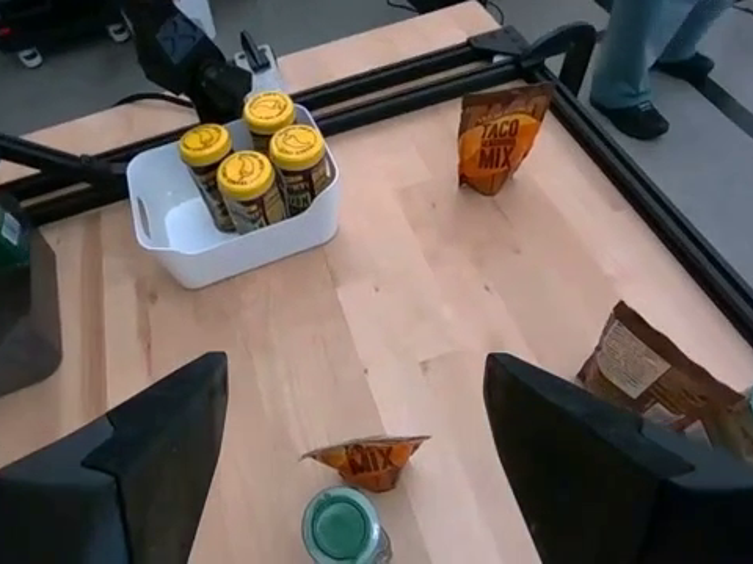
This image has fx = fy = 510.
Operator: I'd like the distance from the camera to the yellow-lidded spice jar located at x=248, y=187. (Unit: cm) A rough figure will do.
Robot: ~44 centimeters
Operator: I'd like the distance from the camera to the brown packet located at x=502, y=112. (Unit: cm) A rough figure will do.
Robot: ~45 centimeters
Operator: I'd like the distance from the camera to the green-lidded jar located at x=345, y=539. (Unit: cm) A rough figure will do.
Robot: ~28 centimeters
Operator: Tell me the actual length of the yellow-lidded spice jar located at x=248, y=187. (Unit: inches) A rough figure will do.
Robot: ~3 inches
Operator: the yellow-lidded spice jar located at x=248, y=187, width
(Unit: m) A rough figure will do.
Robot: ~0.05 meters
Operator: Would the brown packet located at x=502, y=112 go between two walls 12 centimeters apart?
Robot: yes
